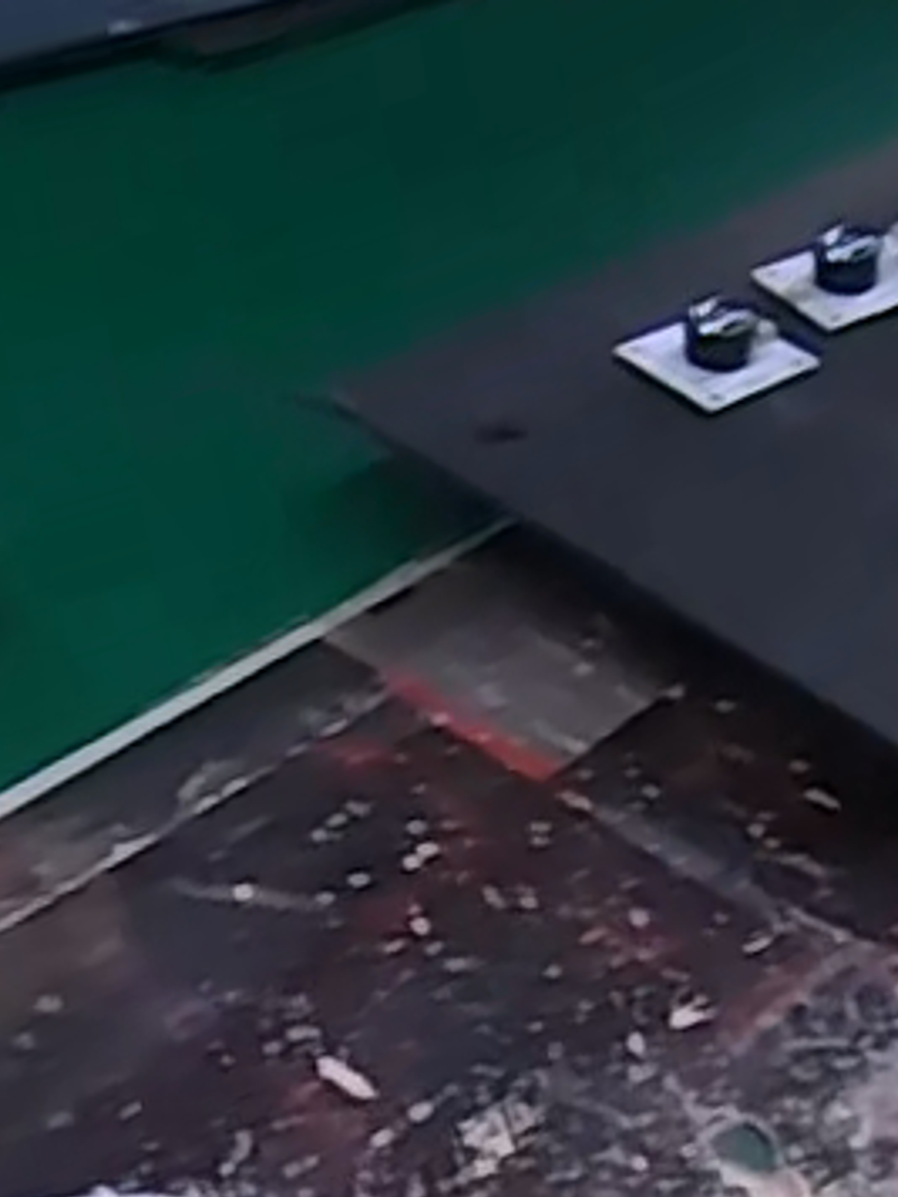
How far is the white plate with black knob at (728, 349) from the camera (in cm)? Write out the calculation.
Edge pixels: (612, 352), (819, 364)
Actual size ≈ 6.0 cm
Apparent size = √((819 − 612)² + (364 − 352)²) = 207 px
Focal length ≈ 1930 px
Depth = focal length × actual size / apparent size = 1930 × 6.0 / 207 = 55.9 cm
